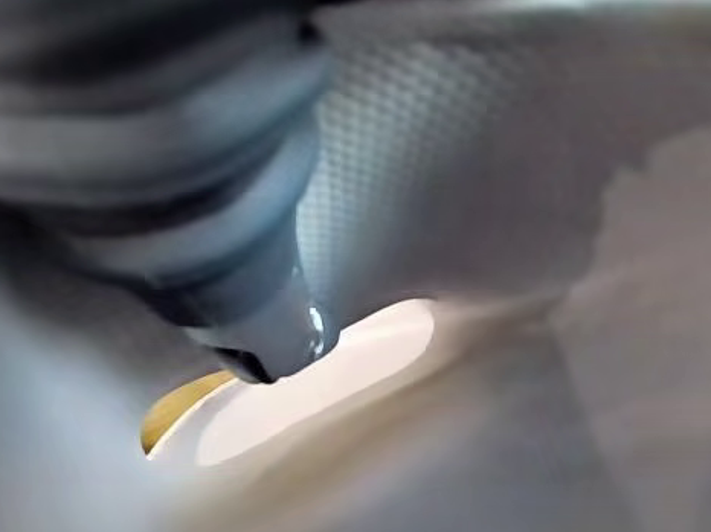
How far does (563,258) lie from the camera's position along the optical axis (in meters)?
0.124

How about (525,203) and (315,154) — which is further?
(525,203)

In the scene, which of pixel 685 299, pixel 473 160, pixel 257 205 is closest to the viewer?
pixel 257 205

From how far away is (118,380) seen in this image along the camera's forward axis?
0.280 feet

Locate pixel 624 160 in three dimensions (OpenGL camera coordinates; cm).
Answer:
(5.4, 2.1, -10.4)

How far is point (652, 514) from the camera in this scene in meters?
0.093

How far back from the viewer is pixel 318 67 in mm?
67

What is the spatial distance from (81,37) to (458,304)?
4.53 inches

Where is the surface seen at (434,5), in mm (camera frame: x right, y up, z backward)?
(11, 36, -70)

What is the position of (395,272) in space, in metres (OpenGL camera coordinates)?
(0.008, -0.001, -0.103)

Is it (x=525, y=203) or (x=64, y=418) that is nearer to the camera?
(x=64, y=418)

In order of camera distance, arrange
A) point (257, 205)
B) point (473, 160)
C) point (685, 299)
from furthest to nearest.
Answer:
point (685, 299), point (473, 160), point (257, 205)

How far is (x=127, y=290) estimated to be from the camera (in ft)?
0.222

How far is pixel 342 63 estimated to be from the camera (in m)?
0.070

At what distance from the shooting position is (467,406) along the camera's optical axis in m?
0.124

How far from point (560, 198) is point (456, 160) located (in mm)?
29

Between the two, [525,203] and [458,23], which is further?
[525,203]

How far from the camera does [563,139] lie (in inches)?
3.82

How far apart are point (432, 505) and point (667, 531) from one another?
0.138ft

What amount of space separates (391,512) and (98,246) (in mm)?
80

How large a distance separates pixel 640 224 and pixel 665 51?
0.141ft

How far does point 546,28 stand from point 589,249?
0.060 metres

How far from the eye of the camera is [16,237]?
61 mm
